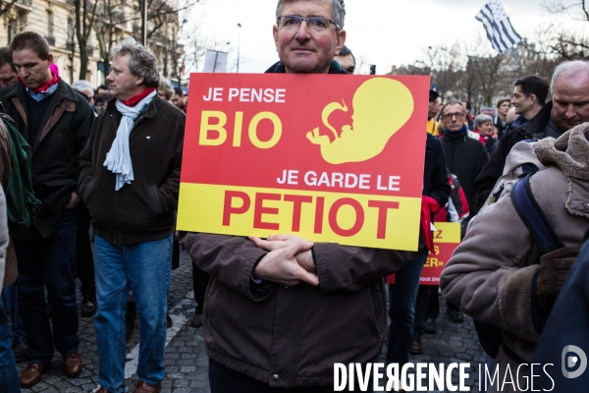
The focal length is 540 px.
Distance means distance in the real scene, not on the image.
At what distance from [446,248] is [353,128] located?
2.88 metres

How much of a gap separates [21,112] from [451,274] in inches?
129

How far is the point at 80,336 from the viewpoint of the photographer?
15.0 feet

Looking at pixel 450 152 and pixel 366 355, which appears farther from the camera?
pixel 450 152

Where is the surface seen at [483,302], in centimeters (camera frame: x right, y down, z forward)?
(60, 34, 171)

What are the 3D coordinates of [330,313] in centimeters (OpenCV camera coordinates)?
(12, 40, 185)

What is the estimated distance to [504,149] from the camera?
11.2ft

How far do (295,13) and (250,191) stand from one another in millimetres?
654

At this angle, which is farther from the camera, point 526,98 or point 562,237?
point 526,98

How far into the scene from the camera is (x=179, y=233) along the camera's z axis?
2.10 metres

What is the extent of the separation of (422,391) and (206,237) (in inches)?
106

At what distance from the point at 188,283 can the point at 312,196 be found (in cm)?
467

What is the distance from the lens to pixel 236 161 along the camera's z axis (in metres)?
1.96

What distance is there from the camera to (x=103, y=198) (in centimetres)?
333

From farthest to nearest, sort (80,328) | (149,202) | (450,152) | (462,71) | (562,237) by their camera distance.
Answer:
(462,71) → (450,152) → (80,328) → (149,202) → (562,237)

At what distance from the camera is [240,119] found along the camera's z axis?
6.48 feet

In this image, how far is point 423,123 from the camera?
185cm

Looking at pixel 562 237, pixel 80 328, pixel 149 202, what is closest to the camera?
pixel 562 237

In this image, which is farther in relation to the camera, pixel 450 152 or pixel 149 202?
pixel 450 152

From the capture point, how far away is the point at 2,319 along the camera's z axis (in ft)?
9.03

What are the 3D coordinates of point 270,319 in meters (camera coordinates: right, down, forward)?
(-0.08, 0.42, 1.85)

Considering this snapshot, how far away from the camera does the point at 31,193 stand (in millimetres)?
3381

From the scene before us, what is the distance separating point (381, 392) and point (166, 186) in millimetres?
2123
